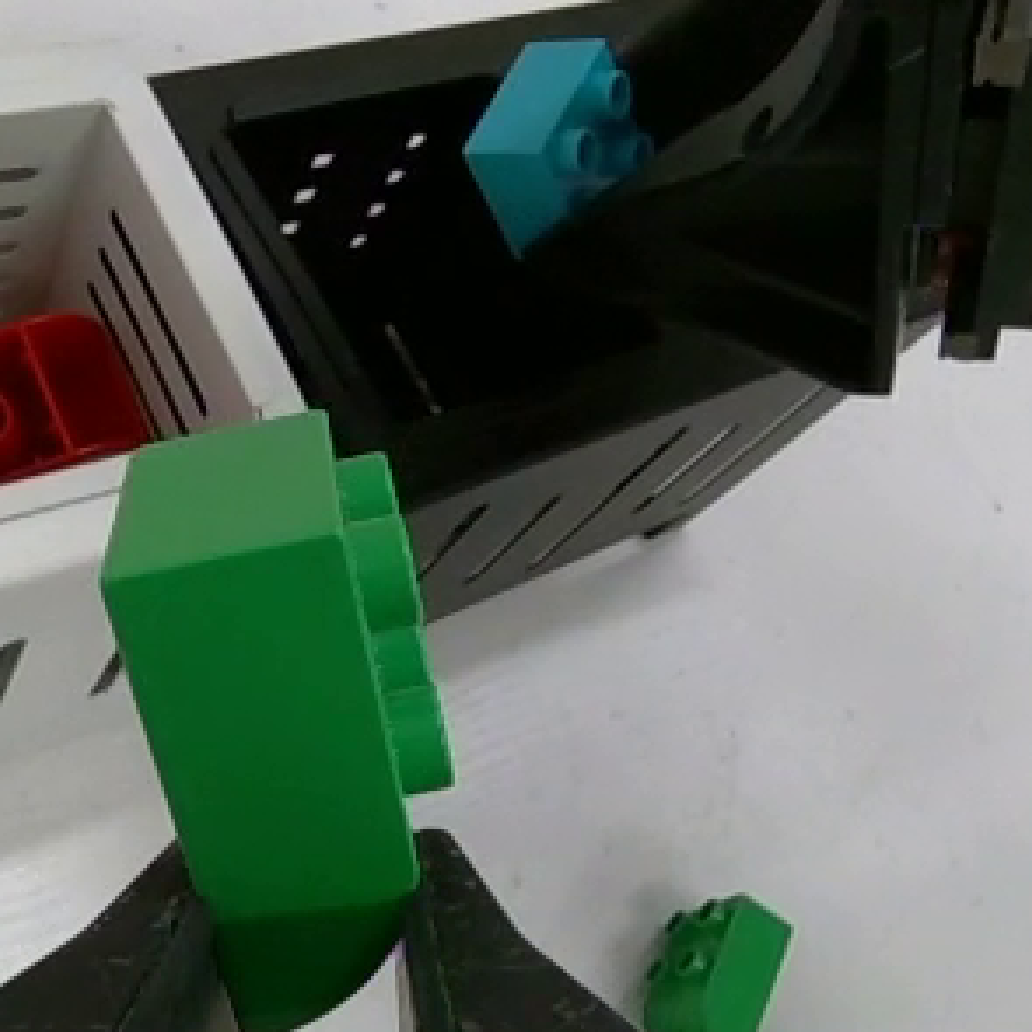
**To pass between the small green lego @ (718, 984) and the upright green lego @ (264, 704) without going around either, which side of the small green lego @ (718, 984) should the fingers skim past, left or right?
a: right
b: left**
b

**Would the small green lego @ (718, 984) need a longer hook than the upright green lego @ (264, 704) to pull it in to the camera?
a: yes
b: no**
a

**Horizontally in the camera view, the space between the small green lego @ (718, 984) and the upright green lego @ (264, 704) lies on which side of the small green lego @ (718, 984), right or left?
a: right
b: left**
b

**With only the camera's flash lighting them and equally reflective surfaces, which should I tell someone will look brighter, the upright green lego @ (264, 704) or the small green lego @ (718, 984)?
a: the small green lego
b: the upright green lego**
b

